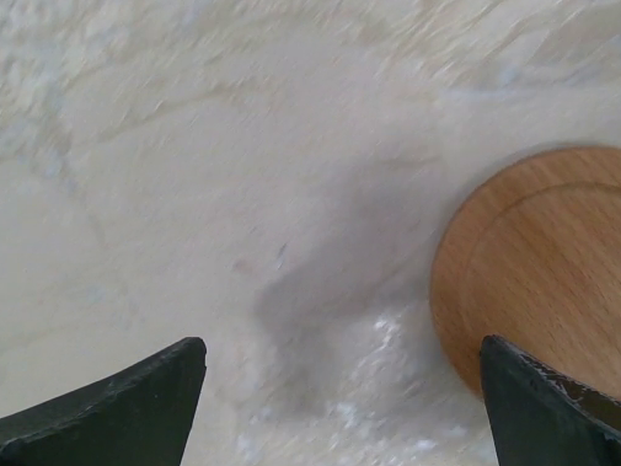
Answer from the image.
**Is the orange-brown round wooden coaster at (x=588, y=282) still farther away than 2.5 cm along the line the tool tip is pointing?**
no

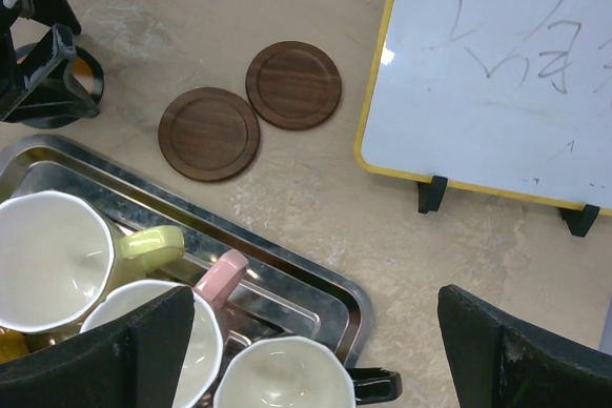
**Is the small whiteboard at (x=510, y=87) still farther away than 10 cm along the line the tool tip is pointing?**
yes

